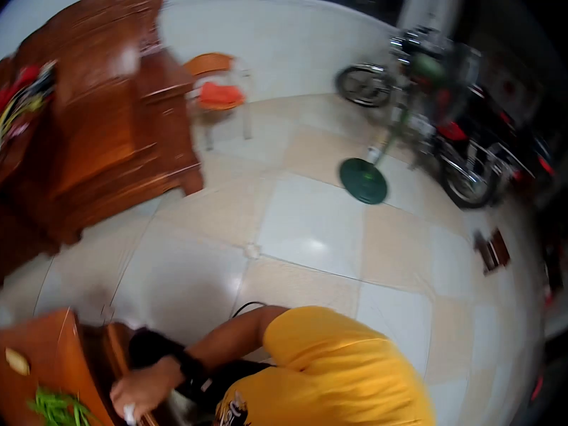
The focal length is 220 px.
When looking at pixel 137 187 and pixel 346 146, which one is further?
pixel 346 146

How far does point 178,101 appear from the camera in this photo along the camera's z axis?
27.90 inches

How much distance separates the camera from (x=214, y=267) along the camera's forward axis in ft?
3.09

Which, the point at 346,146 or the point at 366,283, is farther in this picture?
the point at 346,146

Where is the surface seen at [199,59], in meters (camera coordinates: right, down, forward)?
(-0.480, -0.917, 0.993)

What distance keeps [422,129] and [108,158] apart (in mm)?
2139

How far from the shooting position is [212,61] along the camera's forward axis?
106.0cm

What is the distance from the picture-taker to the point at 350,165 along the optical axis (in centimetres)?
145.6

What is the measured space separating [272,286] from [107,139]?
3.296 feet

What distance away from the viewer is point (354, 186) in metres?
1.39

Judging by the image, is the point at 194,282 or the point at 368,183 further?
the point at 368,183

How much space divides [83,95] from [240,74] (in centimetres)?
101.1

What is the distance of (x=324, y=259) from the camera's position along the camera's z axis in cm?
109.4

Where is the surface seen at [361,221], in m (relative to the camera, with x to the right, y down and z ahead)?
(0.470, 0.049, 1.269)

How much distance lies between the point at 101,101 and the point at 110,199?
49.8cm

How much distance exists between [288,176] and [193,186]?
550mm

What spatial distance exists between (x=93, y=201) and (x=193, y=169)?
0.55 metres

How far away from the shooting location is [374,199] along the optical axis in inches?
54.62

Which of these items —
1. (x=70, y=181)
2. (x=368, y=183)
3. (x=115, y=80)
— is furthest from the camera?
(x=368, y=183)

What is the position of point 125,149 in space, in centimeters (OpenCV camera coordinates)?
(-66.1, -27.3, 71.7)

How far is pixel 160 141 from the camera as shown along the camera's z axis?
77.0 centimetres

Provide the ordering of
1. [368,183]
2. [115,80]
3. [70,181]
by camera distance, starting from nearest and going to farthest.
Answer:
1. [70,181]
2. [115,80]
3. [368,183]

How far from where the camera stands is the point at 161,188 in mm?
980
